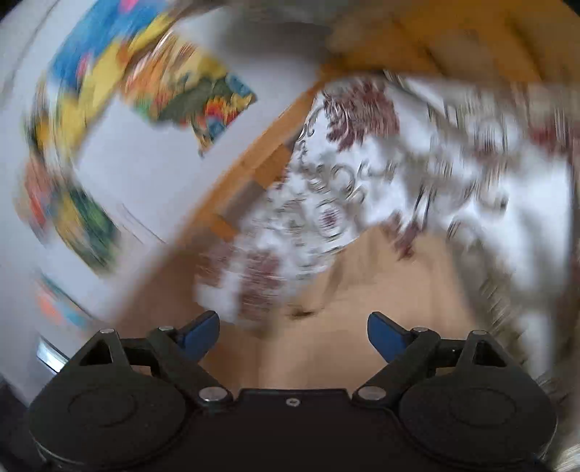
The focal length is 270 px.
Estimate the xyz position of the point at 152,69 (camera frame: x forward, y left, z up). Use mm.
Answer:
(587, 422, 538)

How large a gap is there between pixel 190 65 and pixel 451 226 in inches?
30.64

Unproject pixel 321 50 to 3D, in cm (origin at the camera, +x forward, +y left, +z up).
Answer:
(61.3, -7.8, 56.8)

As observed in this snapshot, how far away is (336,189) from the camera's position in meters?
0.449

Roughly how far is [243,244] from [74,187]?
0.677 metres

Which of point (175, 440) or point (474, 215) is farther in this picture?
point (474, 215)

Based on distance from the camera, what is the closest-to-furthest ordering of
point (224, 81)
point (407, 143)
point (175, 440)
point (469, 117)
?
1. point (175, 440)
2. point (469, 117)
3. point (407, 143)
4. point (224, 81)

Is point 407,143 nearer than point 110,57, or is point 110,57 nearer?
point 407,143

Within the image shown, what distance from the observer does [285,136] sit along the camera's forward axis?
65.6cm

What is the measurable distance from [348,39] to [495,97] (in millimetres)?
398

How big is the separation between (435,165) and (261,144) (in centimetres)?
48.3

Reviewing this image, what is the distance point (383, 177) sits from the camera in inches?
13.96

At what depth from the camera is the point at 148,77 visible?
1.958ft

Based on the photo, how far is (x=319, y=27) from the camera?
0.575 meters

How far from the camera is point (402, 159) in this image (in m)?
0.351

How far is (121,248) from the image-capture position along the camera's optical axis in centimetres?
81.2

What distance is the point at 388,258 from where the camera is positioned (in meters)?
0.282
